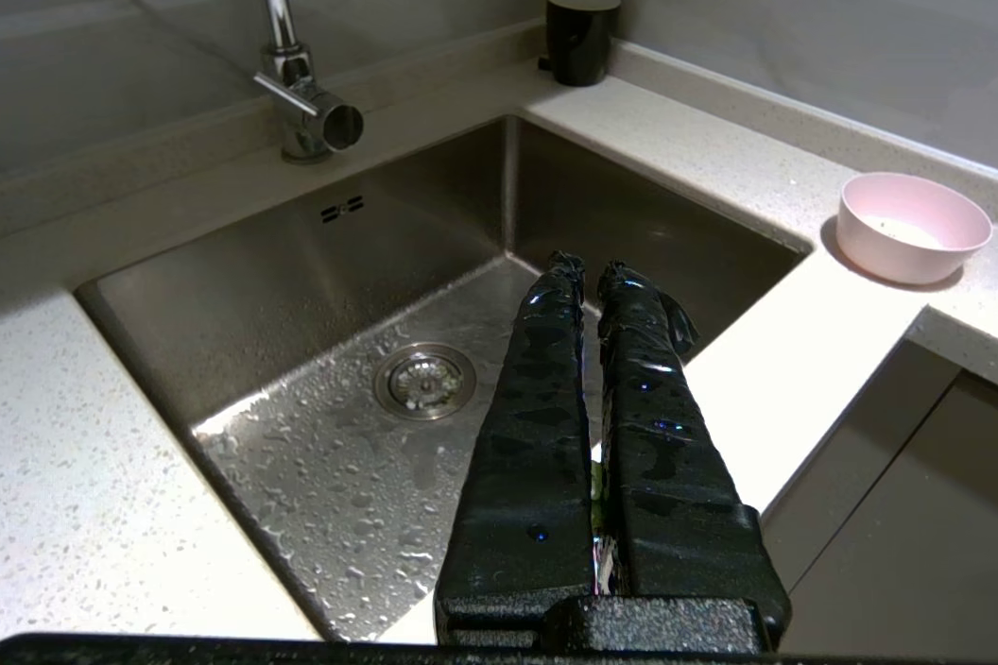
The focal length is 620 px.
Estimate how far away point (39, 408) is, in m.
0.392
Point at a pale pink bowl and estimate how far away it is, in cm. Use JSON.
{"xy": [913, 227], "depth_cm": 56.4}
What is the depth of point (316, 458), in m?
0.612
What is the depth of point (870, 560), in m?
0.708
